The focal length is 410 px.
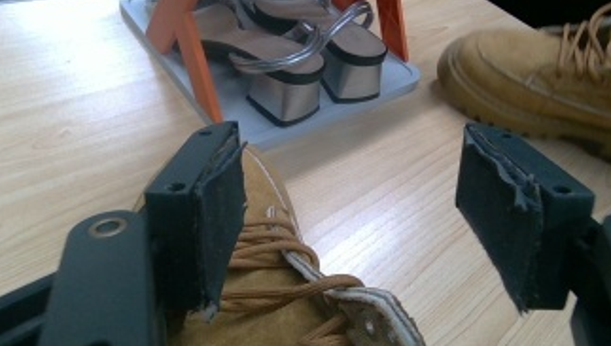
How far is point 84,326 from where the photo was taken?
0.180 ft

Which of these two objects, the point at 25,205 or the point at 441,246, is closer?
the point at 25,205

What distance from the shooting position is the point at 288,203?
0.255 metres

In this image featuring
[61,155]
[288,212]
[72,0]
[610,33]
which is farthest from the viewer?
[72,0]

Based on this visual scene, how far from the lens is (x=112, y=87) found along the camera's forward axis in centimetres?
36.4

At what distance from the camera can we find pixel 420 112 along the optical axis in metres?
0.420

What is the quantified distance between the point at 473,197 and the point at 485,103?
348 millimetres

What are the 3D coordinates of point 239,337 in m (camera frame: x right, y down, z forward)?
(-0.024, 0.061, 0.156)

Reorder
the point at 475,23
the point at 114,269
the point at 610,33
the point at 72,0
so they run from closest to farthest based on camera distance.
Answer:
1. the point at 114,269
2. the point at 610,33
3. the point at 72,0
4. the point at 475,23

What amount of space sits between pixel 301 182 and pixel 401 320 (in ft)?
0.756

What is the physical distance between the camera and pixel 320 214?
1.034 feet

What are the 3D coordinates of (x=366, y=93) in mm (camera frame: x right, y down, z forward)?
(58, -76, 388)

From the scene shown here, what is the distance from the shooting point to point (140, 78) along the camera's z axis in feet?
1.241

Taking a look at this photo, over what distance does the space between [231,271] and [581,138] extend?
0.415 metres

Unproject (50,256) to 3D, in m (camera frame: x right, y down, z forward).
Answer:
(-0.157, 0.051, 0.261)

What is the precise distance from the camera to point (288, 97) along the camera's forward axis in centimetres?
33.6

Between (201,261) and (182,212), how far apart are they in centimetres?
1.1

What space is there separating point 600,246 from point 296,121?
0.300 m

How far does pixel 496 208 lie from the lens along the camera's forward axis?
0.090 meters

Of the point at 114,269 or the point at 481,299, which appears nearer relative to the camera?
the point at 114,269

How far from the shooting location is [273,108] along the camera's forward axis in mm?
348

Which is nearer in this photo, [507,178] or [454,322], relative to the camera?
[507,178]

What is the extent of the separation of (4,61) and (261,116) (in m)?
0.227
